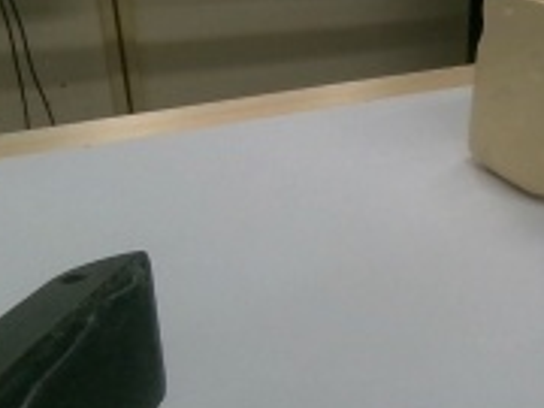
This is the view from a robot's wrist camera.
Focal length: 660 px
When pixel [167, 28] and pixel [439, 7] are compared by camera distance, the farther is pixel [439, 7].
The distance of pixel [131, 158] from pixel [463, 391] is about 25.7 cm.
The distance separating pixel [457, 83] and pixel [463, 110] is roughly 13.8 cm.
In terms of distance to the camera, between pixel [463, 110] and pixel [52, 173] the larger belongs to pixel [463, 110].
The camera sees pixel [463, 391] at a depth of 23.2 cm.
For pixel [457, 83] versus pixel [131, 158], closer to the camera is pixel [131, 158].
